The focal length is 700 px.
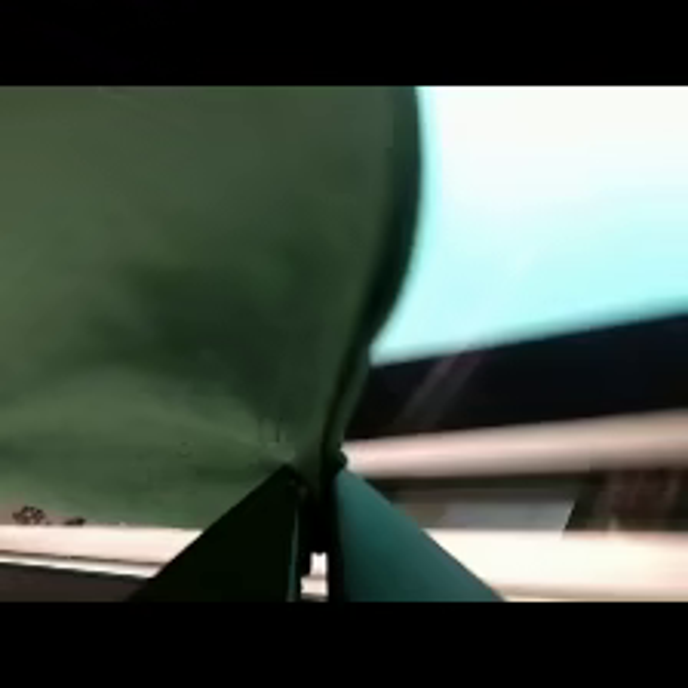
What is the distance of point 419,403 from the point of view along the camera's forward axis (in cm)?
27.6

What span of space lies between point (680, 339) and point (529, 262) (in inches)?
1.98

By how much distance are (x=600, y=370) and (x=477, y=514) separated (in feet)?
0.28

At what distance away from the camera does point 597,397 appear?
238 millimetres

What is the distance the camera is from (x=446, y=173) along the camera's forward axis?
0.744 feet

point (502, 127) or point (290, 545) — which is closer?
point (290, 545)

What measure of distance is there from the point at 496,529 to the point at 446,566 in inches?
7.53

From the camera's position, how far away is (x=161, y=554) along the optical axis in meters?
0.43

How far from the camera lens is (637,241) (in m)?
0.21

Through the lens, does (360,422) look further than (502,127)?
Yes

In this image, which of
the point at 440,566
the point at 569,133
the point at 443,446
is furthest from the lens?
the point at 443,446

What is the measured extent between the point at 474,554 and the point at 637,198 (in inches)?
6.39

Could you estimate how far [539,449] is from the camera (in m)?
0.26

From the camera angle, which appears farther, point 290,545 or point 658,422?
point 658,422

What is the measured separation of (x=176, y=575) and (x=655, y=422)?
187mm

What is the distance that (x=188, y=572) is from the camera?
10.6 cm

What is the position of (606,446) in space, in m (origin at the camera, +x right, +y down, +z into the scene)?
(0.107, 0.023, 0.246)

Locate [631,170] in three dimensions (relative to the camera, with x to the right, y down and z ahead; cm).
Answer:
(9.4, -6.0, 20.0)

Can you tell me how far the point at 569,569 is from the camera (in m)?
0.28

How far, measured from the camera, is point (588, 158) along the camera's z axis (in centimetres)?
20.5

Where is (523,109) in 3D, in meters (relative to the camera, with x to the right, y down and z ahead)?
(0.066, -0.080, 0.207)

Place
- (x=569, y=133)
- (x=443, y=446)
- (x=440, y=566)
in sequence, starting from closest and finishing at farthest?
(x=440, y=566)
(x=569, y=133)
(x=443, y=446)

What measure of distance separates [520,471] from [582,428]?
1.25 inches
